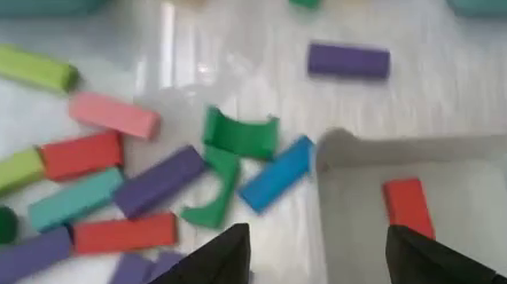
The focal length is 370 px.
From the red block near <122, 235>, the spot where the stubby green block near <80, 198> is lies, in the camera's frame, 4 centimetres left, 3 centimetres up and 0 centimetres forward.
Vertical direction in the photo, the pink block near <95, 109> to the red block near <122, 235>: down.
Centring the pink block near <95, 109> horizontally in the photo means moving it to the right.
